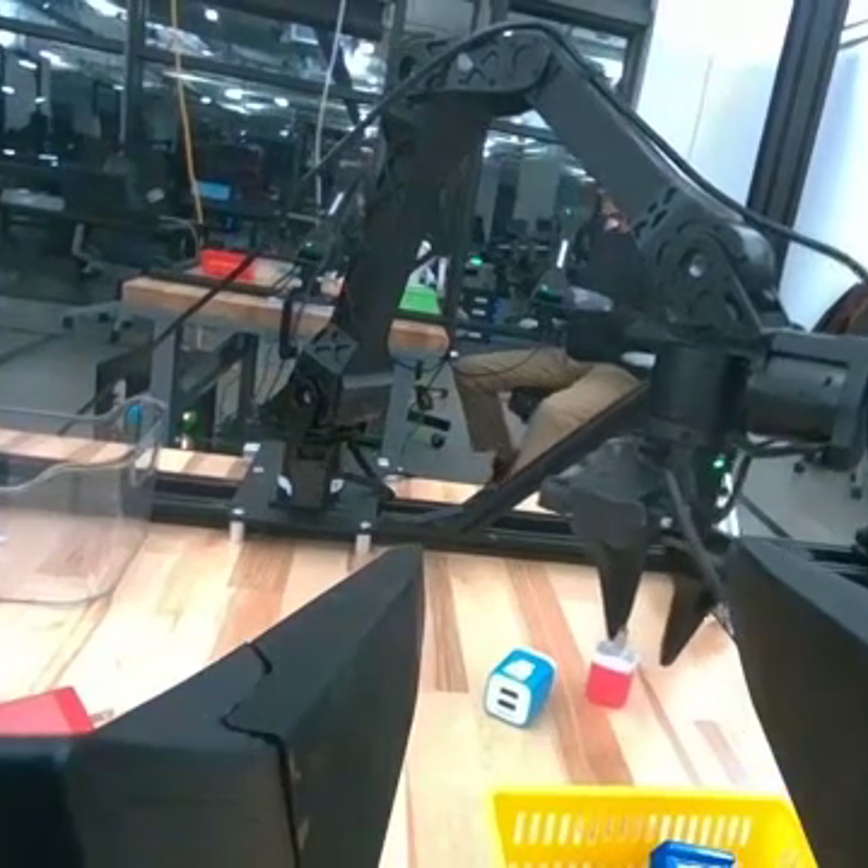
Sideways direction for the red block located at 47,712 to reach alignment with the gripper, in image terms: right.
To reach the red block located at 47,712, the blue block located at 519,685 would have to move horizontally in the image, toward the left.
Gripper direction (vertical, image) to get away from the blue block located at 519,685: up.
